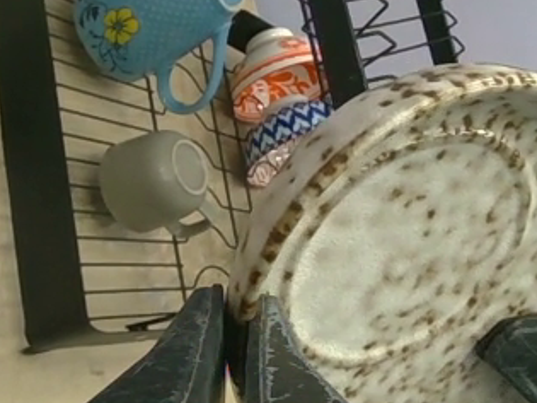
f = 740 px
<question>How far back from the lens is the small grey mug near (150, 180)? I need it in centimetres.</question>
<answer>Roughly 48.6 centimetres.</answer>
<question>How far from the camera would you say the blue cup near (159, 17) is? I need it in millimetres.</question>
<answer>The camera is 505 millimetres from the blue cup near (159, 17).</answer>
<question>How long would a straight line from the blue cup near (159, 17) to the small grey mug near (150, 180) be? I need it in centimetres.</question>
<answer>Approximately 11.3 centimetres.</answer>
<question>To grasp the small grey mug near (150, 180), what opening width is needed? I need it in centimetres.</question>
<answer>Somewhere near 7.5 centimetres.</answer>
